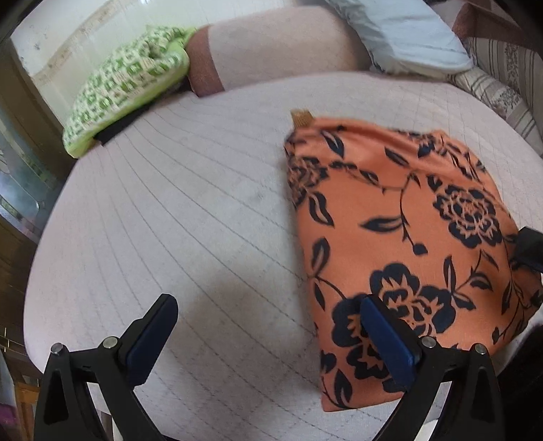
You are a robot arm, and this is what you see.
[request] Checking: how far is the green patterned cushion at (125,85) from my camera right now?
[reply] About 39.0 centimeters.
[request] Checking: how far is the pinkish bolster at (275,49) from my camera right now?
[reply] About 46.3 centimeters.
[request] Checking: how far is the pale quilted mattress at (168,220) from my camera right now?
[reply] About 26.9 centimeters.
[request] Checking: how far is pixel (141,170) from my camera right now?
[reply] About 36.6 centimeters.
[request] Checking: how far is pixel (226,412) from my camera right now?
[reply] About 12.9 centimeters.
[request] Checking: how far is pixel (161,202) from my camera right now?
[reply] About 29.4 centimeters.
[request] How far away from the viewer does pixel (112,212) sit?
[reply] About 31.4 centimeters.
